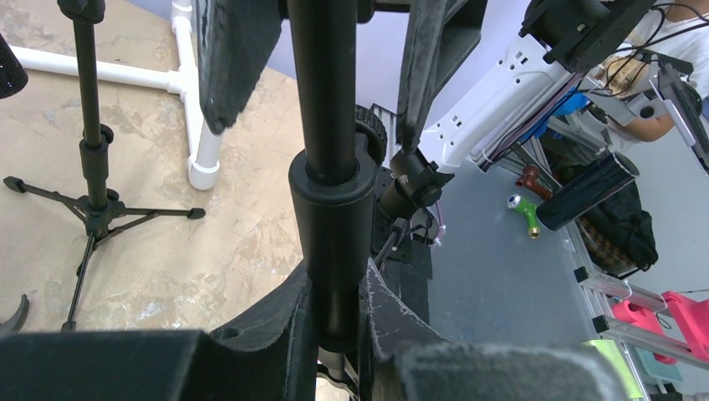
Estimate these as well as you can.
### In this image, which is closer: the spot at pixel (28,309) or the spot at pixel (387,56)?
Closer: the spot at pixel (28,309)

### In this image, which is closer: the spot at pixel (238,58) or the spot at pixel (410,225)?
Closer: the spot at pixel (238,58)

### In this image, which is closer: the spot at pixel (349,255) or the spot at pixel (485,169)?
Closer: the spot at pixel (349,255)

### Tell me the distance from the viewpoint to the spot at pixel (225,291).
About 42.8 cm from the camera.

